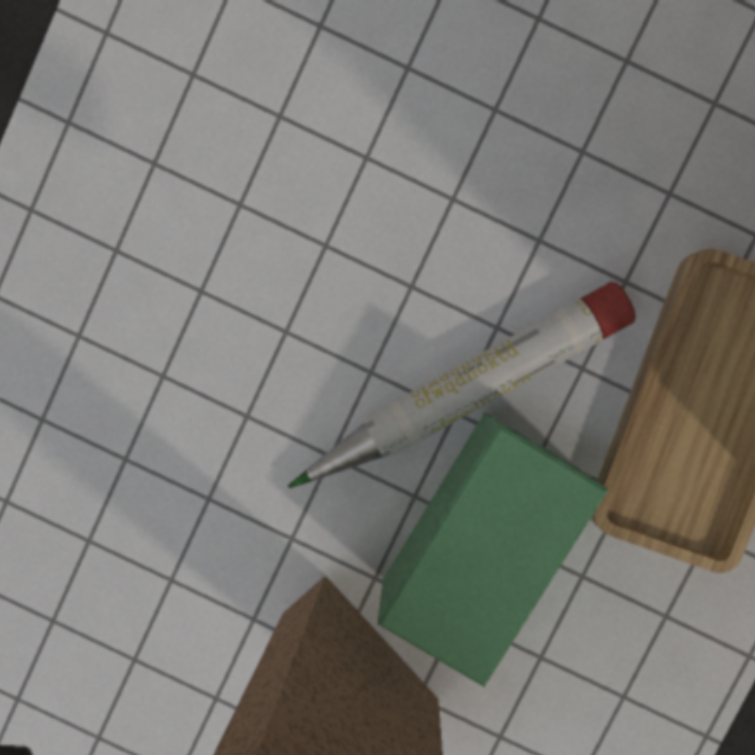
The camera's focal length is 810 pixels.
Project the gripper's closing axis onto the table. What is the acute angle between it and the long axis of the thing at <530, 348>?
30 deg.

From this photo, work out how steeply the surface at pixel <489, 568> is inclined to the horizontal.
0 deg.

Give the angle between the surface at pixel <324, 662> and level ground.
90 deg.

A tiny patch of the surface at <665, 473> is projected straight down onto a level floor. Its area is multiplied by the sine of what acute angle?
90 deg.

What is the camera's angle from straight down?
3 deg.

